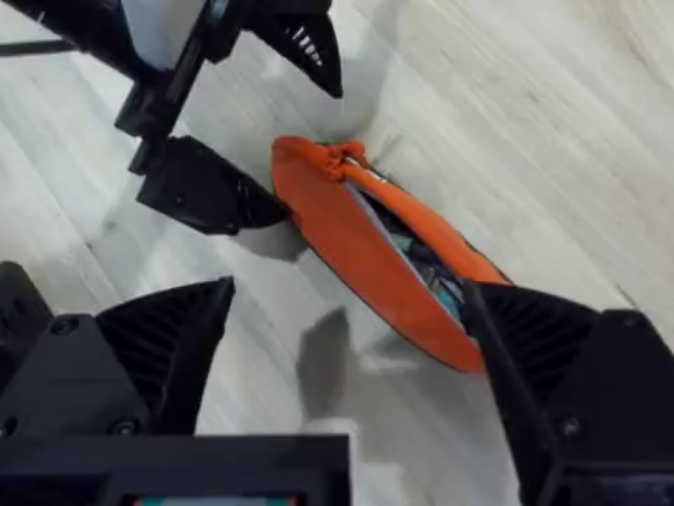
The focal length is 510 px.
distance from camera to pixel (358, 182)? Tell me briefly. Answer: Looking through the camera, pixel (358, 182) is about 32.6 centimetres away.
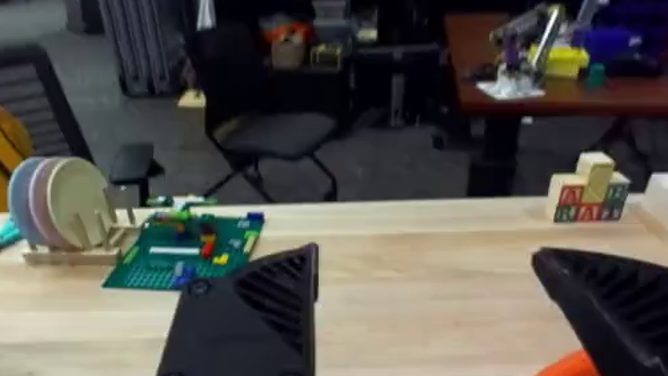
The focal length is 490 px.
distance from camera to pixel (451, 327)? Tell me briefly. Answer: Looking through the camera, pixel (451, 327) is about 49.3 centimetres away.
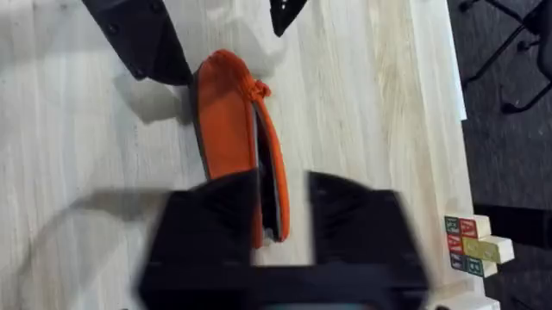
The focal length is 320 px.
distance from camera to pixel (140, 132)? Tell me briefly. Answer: Looking through the camera, pixel (140, 132) is about 37.4 centimetres away.
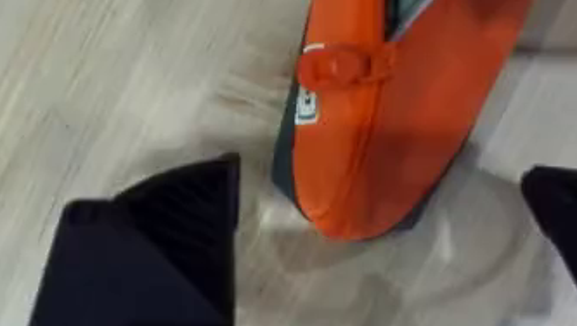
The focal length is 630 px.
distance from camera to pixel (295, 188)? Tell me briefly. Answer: Looking through the camera, pixel (295, 188) is about 28.9 centimetres away.
